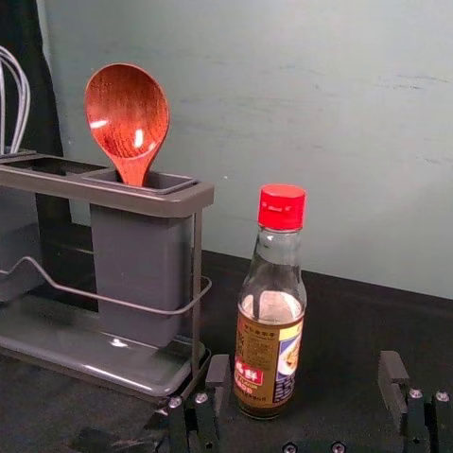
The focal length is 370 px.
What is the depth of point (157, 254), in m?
0.249
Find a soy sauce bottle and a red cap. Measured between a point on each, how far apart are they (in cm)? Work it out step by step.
Soy sauce bottle: pixel (272, 302), depth ≈ 24.6 cm
Red cap: pixel (283, 200), depth ≈ 22.4 cm
Gap in the image plane ≈ 6.6 cm
Depth gap = 24.6 - 22.4 = 2.2 cm
Total distance = √(gap in the image plane² + depth gap²) = √(6.6² + 2.2²) = 7.0 cm
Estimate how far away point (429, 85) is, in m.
0.693
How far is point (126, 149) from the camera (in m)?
0.276
